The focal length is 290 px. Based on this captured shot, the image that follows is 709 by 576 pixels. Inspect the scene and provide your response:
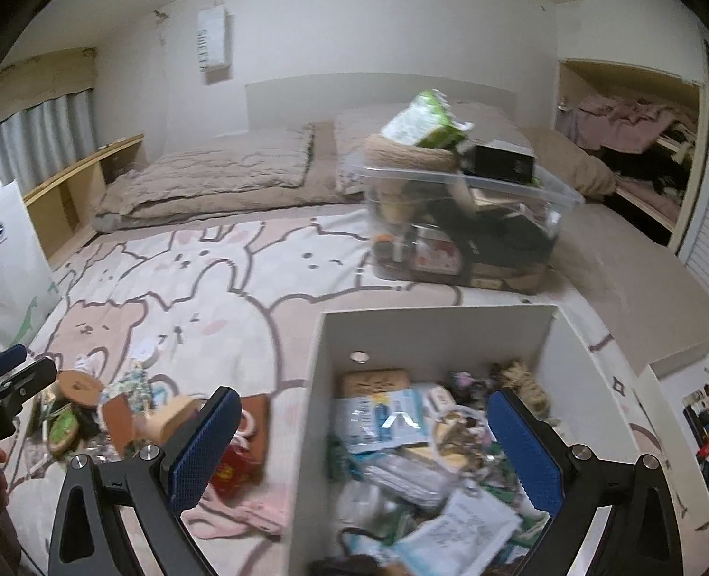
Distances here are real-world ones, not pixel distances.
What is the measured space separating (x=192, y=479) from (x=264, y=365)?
12.79 inches

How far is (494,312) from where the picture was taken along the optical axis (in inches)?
10.94

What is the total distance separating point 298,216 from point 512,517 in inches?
30.61

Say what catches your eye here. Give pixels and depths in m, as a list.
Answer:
- white box (439, 321): 0.288 m

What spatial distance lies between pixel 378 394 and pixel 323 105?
1117mm

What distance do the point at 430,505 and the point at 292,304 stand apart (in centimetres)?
36.7

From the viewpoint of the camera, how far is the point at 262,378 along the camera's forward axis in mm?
355

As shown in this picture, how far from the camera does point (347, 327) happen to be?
0.972 ft

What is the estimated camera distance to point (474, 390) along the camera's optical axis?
28.1cm

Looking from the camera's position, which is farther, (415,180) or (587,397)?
(415,180)

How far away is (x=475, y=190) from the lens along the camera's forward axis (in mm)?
396

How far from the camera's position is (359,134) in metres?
0.861

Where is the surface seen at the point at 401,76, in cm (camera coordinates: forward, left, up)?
(94.2, -17.8, 85.6)

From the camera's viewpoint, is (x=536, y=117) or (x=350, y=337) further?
(x=536, y=117)

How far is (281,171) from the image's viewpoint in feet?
2.631

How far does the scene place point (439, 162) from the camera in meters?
0.383

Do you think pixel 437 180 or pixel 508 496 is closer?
pixel 508 496

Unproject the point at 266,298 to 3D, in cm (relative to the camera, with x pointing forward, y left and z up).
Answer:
(48.8, 15.1, -1.6)
